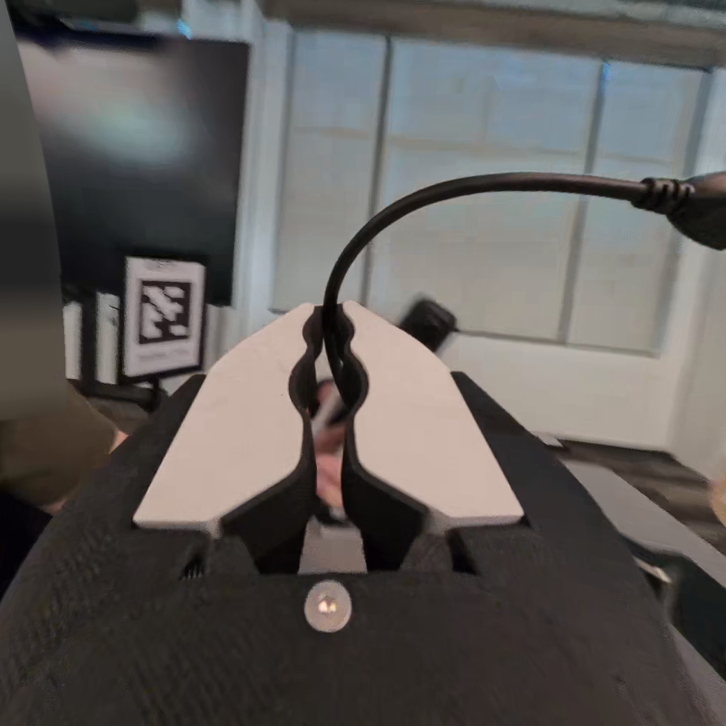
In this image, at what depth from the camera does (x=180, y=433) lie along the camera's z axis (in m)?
0.079

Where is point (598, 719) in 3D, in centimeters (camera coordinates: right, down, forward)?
(2.4, 3.7, 4.7)

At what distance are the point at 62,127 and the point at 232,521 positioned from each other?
1900 mm

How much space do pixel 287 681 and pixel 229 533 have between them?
24 mm

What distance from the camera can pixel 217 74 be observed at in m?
1.315

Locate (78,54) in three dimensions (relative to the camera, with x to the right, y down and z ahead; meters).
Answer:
(-1.034, -1.127, 1.278)

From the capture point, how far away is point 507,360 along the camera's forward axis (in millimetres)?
3113

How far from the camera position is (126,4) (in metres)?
1.174

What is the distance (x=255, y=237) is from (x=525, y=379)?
2314 millimetres

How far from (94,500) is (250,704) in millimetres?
42

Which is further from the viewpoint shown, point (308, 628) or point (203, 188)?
point (203, 188)

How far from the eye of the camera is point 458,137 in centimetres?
283.0

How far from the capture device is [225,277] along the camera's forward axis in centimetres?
146.8

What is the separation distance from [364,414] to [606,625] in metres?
0.048

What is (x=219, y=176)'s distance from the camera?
139.1 cm

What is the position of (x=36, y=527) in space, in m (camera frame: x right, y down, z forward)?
(-0.387, 0.192, 0.459)

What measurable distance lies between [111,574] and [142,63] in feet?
6.018

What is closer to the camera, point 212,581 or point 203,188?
point 212,581

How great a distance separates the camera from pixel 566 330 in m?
3.136

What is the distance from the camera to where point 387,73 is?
2.713 metres
